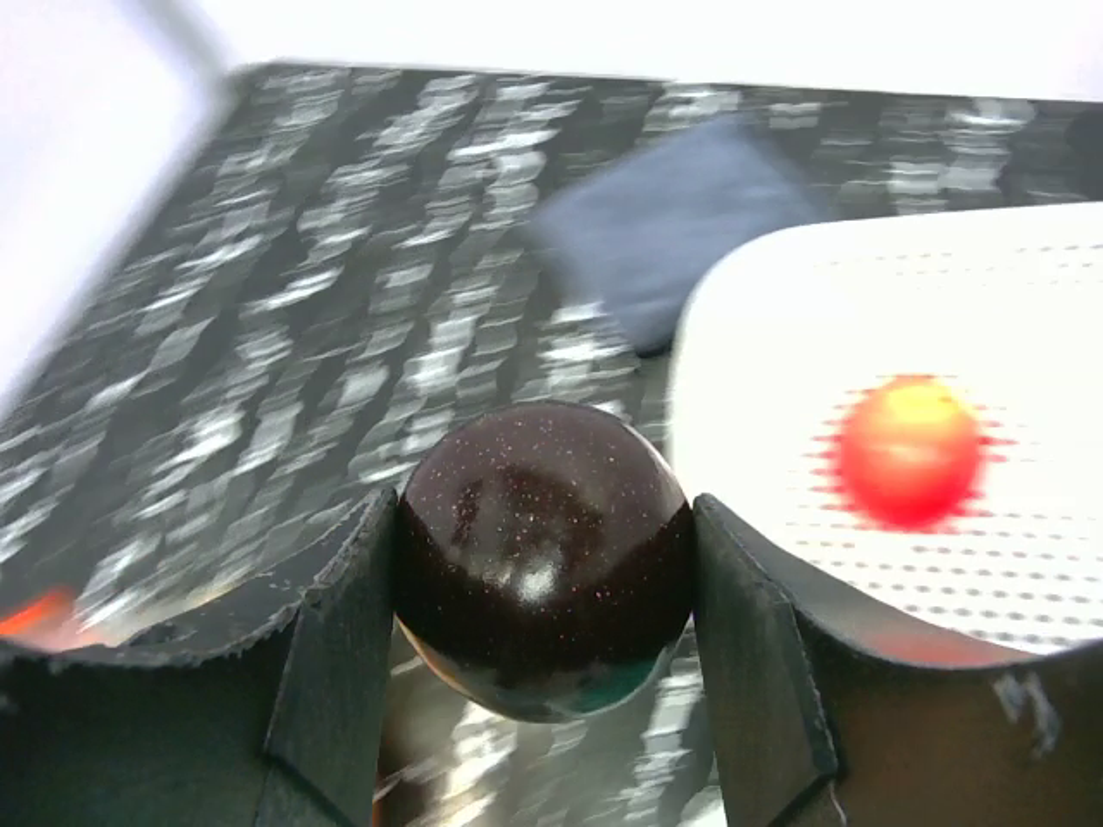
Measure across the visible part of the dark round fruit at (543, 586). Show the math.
Actual size ≈ 6.1 cm
Edges: (543, 404), (543, 721)
Size in pixels = 721 - 404 = 317 px
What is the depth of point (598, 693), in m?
0.12
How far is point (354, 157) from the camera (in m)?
0.62
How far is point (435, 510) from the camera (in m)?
0.13
